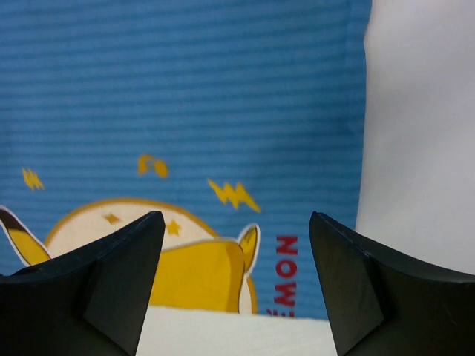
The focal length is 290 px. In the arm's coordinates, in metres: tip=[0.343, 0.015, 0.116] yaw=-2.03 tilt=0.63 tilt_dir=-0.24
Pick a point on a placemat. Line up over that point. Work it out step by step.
Placemat: pixel (185, 96)
Where the gripper would land: (256, 170)
Gap right in the picture ≈ -0.061 m
Gap up in the picture ≈ 0.063 m
Picture right, in the arm's axes = (cos(yaw), sin(yaw)) = (cos(-2.03), sin(-2.03)) = (-0.443, -0.896)
Picture up, in the arm's axes = (-sin(yaw), cos(yaw)) = (0.896, -0.443)
Move = gap right * picture right + gap up * picture up = -0.061 * (-0.443, -0.896) + 0.063 * (0.896, -0.443) = (0.083, 0.027) m
New position = tip + move = (0.343, 0.015) + (0.083, 0.027) = (0.426, 0.042) m
Length of the move = sqrt(0.083^2 + 0.027^2) = 0.087 m
Lined up to begin with (within 0.02 m)? 0.087 >= 0.02, so no
